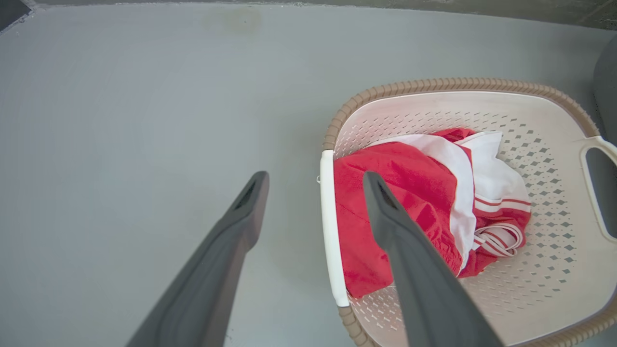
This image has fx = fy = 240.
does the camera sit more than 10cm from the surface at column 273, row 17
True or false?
true
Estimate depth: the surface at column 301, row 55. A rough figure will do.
33cm
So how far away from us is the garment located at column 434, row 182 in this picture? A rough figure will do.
24cm
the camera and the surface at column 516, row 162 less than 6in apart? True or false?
false
